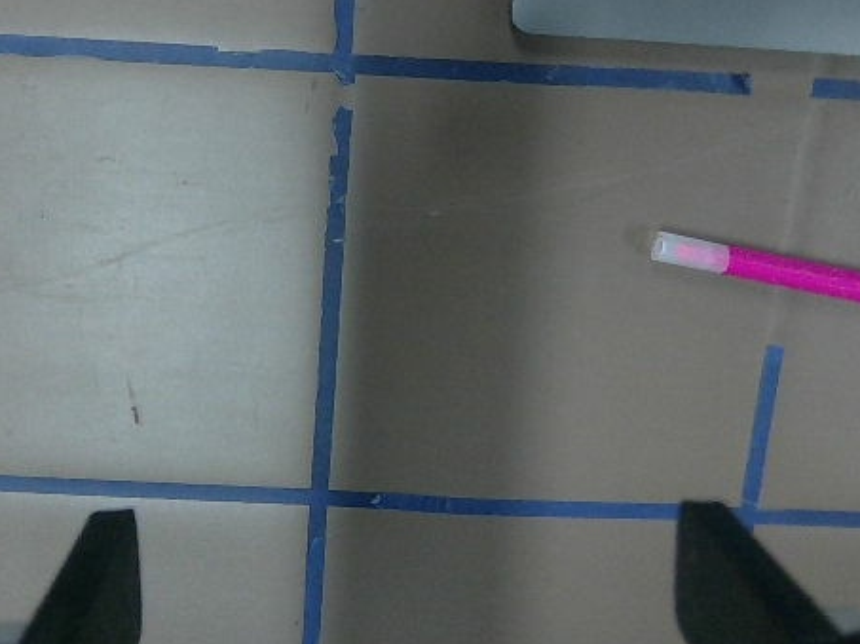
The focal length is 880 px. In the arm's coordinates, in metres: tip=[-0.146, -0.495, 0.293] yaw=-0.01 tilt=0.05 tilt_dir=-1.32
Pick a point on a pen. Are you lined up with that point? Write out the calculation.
Pen: pixel (775, 268)
Spot straight below the gripper: (353, 223)
Gap right in the picture ≈ 0.216 m
Gap up in the picture ≈ -0.027 m
Picture right, in the arm's axes = (cos(yaw), sin(yaw)) = (cos(-0.01), sin(-0.01)) = (1.000, -0.010)
Picture up, in the arm's axes = (-sin(yaw), cos(yaw)) = (0.010, 1.000)
Move = gap right * picture right + gap up * picture up = 0.216 * (1.000, -0.010) + (-0.027) * (0.010, 1.000) = (0.216, -0.029) m
Target = tip + move = (-0.146, -0.495) + (0.216, -0.029) = (0.070, -0.524) m
Distance to move = sqrt(0.216^2 + (-0.029)^2) = 0.218 m
Lined up (within 0.02 m)? 0.218 >= 0.02, so no
